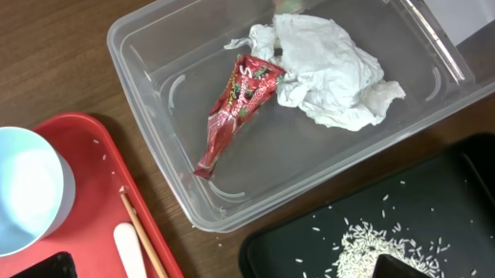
If only the right half of the picture were kept, would the part of the black tray at pixel [467, 185] be cropped out? Answer in JSON.
Answer: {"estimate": "no"}
Would nudging the camera leftward bring the black tray at pixel [467, 185] closer to the middle of the view? Answer in JSON.
Answer: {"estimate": "no"}
